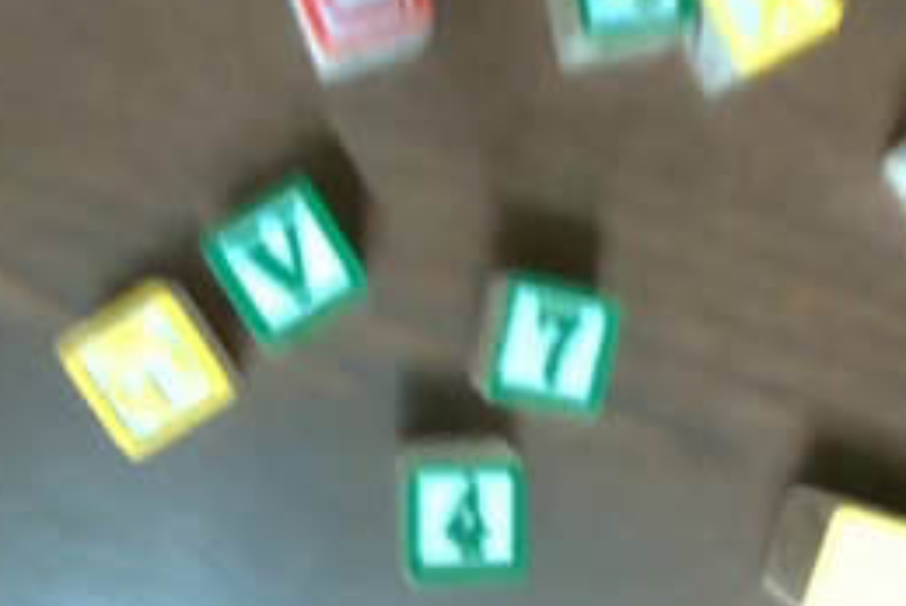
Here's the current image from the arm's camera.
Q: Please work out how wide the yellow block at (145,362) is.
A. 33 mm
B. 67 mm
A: A.
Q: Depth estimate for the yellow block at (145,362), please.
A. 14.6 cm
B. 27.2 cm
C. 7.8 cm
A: B.
